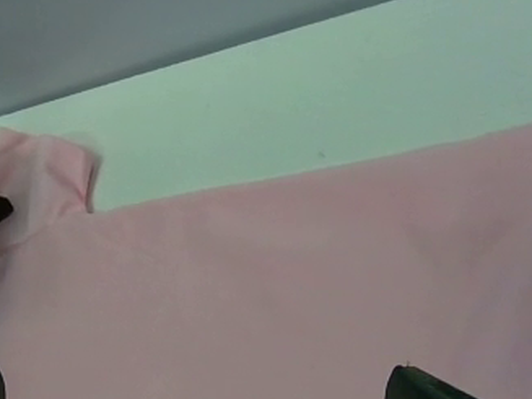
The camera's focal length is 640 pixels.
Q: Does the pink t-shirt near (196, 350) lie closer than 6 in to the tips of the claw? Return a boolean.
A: False
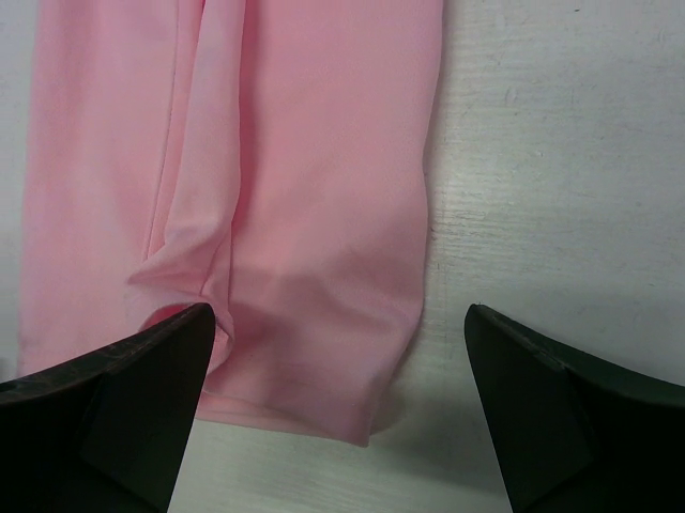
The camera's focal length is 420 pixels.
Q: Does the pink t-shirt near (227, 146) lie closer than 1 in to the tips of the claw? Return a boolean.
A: False
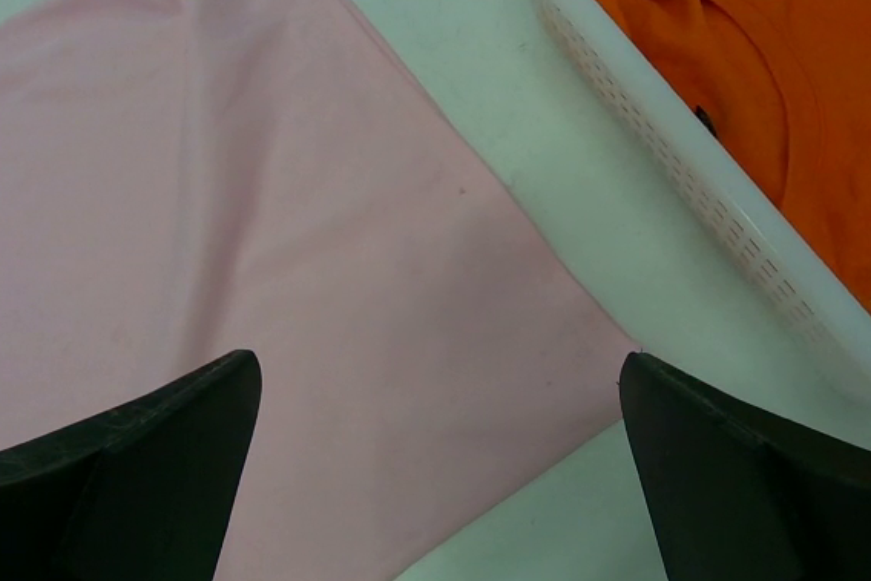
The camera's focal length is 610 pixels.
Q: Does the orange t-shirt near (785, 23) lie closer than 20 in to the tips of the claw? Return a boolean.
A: True
